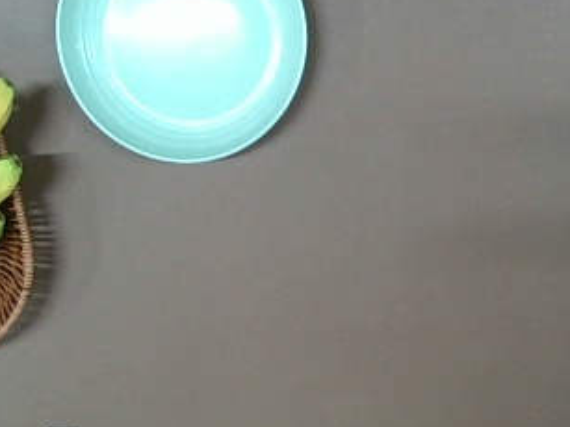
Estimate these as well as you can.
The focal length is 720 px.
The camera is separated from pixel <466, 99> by 22.7 in.
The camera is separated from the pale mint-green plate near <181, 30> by 23.0 in.
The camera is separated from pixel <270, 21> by 22.6 in.
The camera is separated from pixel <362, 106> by 23.1 in.
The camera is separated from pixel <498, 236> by 23.6 in.
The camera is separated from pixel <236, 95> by 23.2 in.
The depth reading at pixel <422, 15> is 22.3 in.
